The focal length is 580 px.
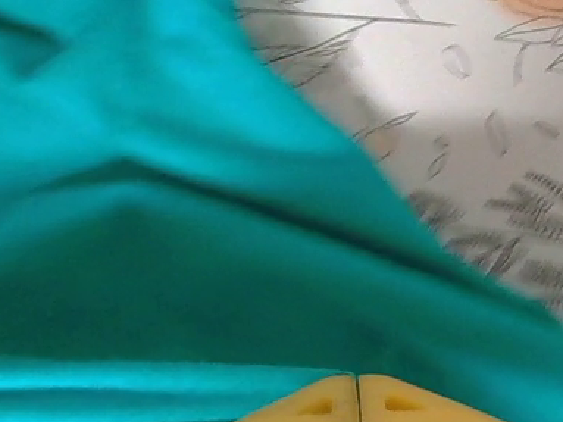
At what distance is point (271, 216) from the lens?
0.529 feet

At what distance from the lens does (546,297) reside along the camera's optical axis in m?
0.15

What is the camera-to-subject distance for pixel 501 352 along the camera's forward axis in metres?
0.14

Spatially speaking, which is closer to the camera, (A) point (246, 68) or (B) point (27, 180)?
(A) point (246, 68)

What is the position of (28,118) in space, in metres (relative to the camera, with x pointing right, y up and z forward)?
(-0.077, 0.029, 0.184)

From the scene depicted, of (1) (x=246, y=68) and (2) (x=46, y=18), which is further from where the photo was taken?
(2) (x=46, y=18)

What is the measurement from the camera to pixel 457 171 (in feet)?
0.54

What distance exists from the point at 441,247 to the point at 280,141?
54 mm

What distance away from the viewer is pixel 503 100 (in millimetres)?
160

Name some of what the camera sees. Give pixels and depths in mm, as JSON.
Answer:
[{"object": "cloth", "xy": [69, 199], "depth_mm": 176}]

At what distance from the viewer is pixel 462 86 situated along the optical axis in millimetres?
163

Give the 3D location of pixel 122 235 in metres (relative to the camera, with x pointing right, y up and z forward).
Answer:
(-0.045, -0.007, 0.170)

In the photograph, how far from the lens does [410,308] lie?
0.489 feet

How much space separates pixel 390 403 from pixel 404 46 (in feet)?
0.39

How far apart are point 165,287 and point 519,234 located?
3.97 inches

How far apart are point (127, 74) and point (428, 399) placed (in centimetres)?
13.2

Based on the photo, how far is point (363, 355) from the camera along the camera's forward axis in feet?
0.50
